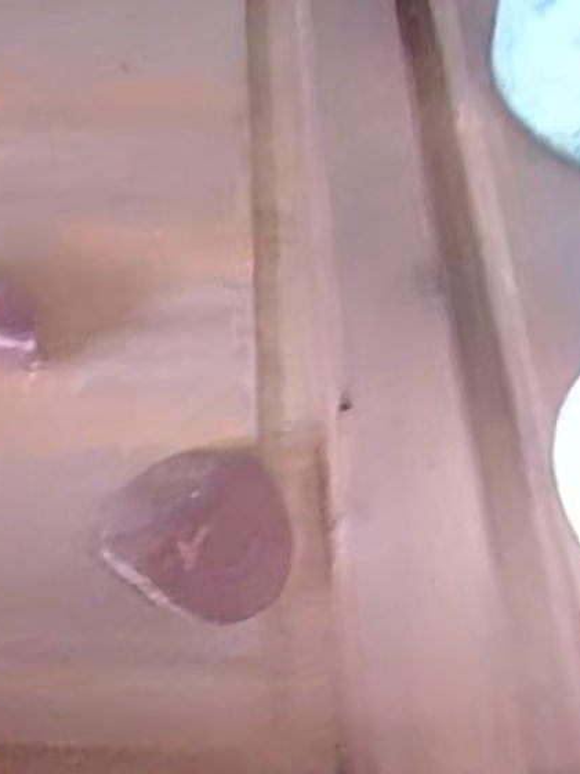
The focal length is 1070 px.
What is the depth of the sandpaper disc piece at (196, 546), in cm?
43.6
